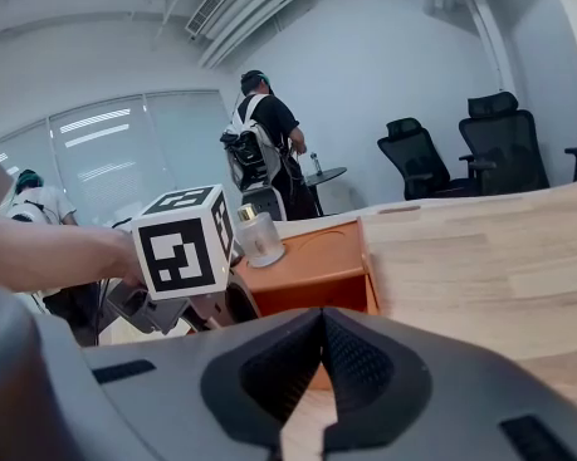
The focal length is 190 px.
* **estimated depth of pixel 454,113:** 111.4 cm.
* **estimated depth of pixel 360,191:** 211.5 cm.
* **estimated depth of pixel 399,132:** 127.5 cm.
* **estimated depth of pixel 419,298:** 20.5 cm.
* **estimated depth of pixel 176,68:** 182.2 cm.
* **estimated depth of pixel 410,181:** 111.0 cm.
